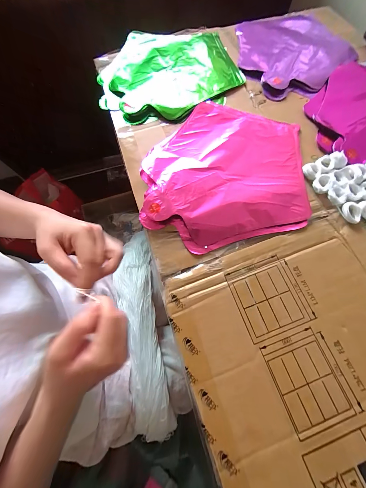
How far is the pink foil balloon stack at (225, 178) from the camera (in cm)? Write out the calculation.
Edge pixels: (141, 178), (304, 178)
Physical size ≈ 24.7 cm
Size in the image = 304 - 141 = 163 px
Focal length ≈ 210 px
Distance from the camera = focal length * physical size / size in the image = 210 * 24.7 / 163 = 31.8 cm
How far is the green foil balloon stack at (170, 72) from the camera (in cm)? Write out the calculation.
Edge pixels: (96, 80), (243, 73)
Physical size ≈ 28.4 cm
Size in the image = sqrt((243 - 96)^2 + (80 - 73)^2) = 147 px
Distance from the camera = focal length * physical size / size in the image = 210 * 28.4 / 147 = 40.6 cm
